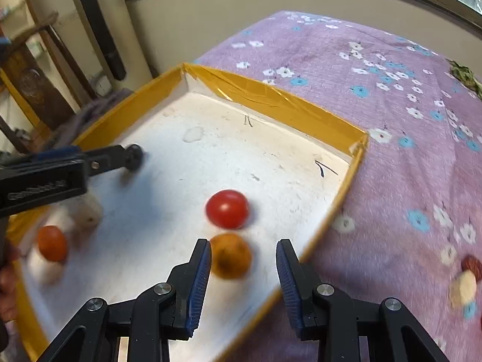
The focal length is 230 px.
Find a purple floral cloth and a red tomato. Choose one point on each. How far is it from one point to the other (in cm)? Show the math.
Purple floral cloth: at (370, 79), depth ~ 27.5 cm
Red tomato: at (227, 208), depth ~ 15.8 cm
Offset across the image ~ 26.5 cm
Depth offset = 27.5 - 15.8 = 11.7 cm
Straight-line distance = sqrt(offset across the image**2 + depth offset**2) = sqrt(26.5**2 + 11.7**2) = 29.0 cm
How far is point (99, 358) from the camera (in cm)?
4.0
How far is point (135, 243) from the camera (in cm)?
17.4
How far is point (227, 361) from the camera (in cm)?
12.0
